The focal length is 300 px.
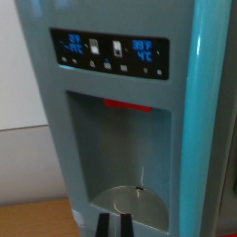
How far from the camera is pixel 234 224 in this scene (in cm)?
36.3

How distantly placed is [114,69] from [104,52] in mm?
15

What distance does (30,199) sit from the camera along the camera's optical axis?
620 mm

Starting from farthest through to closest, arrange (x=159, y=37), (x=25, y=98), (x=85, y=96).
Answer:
(x=25, y=98) → (x=85, y=96) → (x=159, y=37)

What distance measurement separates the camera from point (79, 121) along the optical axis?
0.288 m

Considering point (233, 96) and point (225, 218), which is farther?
point (225, 218)

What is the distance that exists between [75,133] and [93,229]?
0.142 metres

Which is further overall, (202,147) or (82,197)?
(82,197)

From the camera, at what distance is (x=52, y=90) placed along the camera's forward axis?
271 millimetres

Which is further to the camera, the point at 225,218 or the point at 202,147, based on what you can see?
the point at 225,218

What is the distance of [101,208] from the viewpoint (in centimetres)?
33.6

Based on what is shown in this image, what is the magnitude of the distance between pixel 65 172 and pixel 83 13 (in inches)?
7.08

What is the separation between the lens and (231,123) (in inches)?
8.37

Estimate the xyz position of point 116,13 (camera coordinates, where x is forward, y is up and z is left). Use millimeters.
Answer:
(203, 70, 1)

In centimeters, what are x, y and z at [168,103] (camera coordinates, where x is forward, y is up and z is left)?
(21.8, 1.1, -3.6)

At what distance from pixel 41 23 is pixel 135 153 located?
163mm

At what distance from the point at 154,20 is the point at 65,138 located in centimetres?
15.4

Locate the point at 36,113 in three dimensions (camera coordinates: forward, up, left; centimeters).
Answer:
(51.1, 0.8, 13.9)

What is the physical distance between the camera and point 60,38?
0.771 ft

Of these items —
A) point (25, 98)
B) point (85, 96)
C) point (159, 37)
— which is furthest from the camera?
point (25, 98)

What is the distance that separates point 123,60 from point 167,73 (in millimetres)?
34

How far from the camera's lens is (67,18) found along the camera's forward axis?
0.223 metres

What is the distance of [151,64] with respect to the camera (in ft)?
0.686
